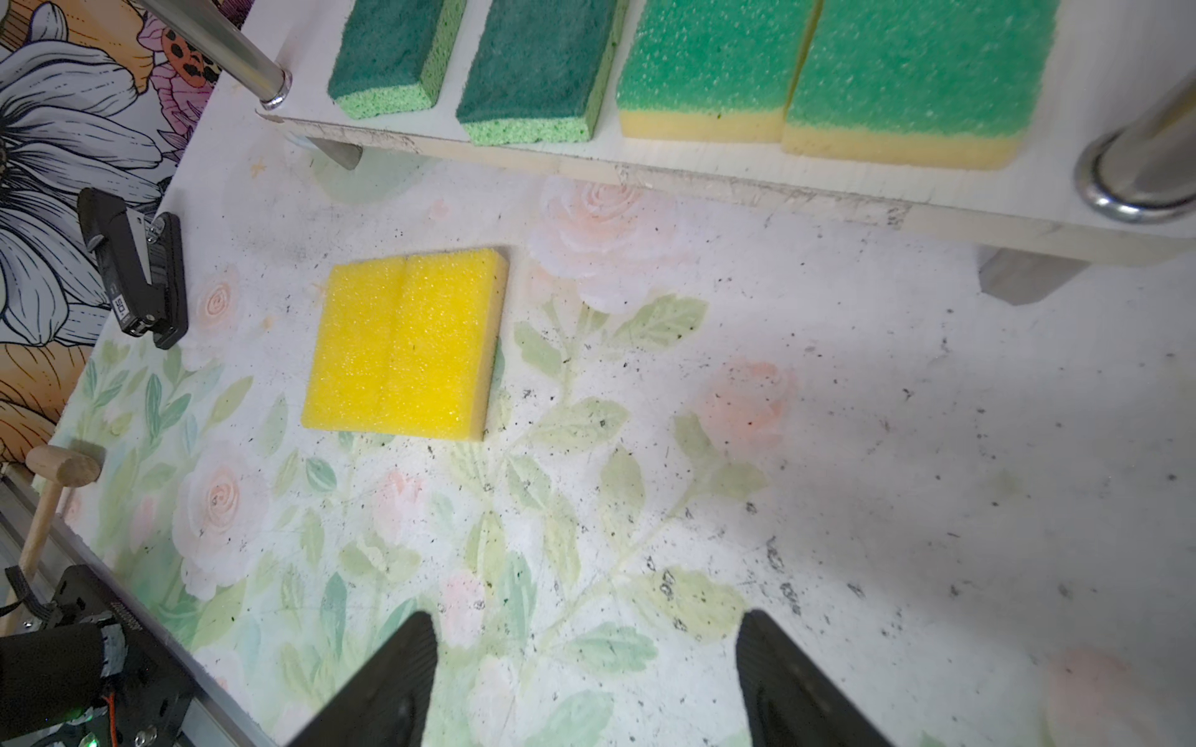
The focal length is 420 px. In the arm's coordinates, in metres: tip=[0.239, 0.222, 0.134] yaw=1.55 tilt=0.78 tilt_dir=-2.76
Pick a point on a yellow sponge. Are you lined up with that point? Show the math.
Yellow sponge: pixel (413, 312)
Going straight down, the gripper lands at: (673, 562)
Gap right in the image ≈ -0.160 m
Gap up in the image ≈ 0.143 m
Image right, in the arm's axes = (cos(yaw), sin(yaw)) = (cos(1.55), sin(1.55)) = (0.021, 1.000)
Image up, in the arm's axes = (-sin(yaw), cos(yaw)) = (-1.000, 0.021)
Move = gap right × image right + gap up × image up = -0.160 × (0.021, 1.000) + 0.143 × (-1.000, 0.021) = (-0.146, -0.157) m
Target = tip + move = (0.239, 0.222) + (-0.146, -0.157) = (0.093, 0.065) m
Distance to move = √((-0.146)² + (-0.157)²) = 0.214 m
Lined up (within 0.02 m)? 0.214 ≥ 0.02, so no
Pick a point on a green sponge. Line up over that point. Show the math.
Green sponge: pixel (396, 40)
Going straight down, the gripper lands at: (673, 562)
Gap right in the image ≈ -0.123 m
Gap up in the image ≈ 0.261 m
Image right, in the arm's axes = (cos(yaw), sin(yaw)) = (cos(1.55), sin(1.55)) = (0.021, 1.000)
Image up, in the arm's axes = (-sin(yaw), cos(yaw)) = (-1.000, 0.021)
Move = gap right × image right + gap up × image up = -0.123 × (0.021, 1.000) + 0.261 × (-1.000, 0.021) = (-0.264, -0.118) m
Target = tip + move = (0.239, 0.222) + (-0.264, -0.118) = (-0.025, 0.104) m
Distance to move = √((-0.264)² + (-0.118)²) = 0.289 m
Lined up before moving (within 0.02 m)? 0.289 ≥ 0.02, so no
